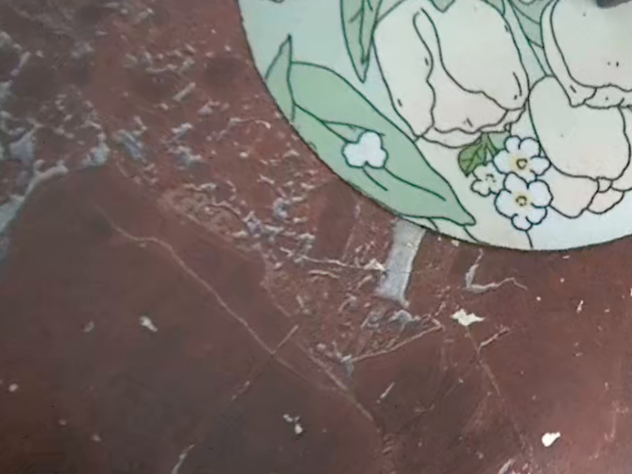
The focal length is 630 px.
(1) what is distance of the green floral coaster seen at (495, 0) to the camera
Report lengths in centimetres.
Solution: ~20.4cm
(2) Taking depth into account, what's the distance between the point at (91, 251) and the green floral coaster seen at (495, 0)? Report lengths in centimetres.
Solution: ~13.6cm
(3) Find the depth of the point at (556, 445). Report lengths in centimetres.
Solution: ~16.8cm
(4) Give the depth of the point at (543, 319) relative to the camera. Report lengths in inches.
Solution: ~7.0in
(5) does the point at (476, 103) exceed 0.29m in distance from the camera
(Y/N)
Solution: N
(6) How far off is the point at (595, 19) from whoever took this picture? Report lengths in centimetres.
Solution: ~19.9cm
